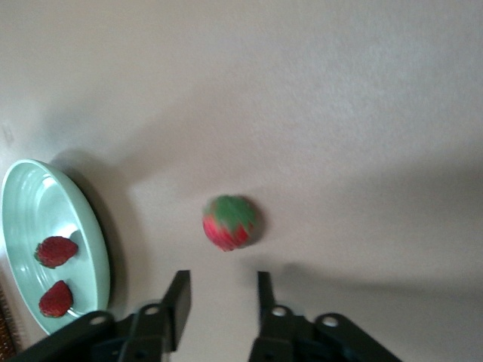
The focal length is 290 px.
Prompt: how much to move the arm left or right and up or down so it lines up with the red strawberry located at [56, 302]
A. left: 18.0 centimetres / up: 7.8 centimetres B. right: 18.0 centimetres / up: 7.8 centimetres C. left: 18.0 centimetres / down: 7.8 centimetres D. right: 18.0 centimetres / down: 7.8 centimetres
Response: C. left: 18.0 centimetres / down: 7.8 centimetres

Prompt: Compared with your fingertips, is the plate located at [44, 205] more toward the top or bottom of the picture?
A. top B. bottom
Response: A. top

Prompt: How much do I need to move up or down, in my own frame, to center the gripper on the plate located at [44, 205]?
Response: Up: 1.5 centimetres.

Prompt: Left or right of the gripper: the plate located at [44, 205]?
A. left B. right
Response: A. left

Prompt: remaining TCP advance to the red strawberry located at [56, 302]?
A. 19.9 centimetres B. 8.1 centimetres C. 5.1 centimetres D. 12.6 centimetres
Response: D. 12.6 centimetres

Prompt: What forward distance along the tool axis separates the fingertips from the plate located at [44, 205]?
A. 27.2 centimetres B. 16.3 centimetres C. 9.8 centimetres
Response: B. 16.3 centimetres

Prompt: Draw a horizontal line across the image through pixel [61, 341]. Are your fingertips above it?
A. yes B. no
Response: A. yes

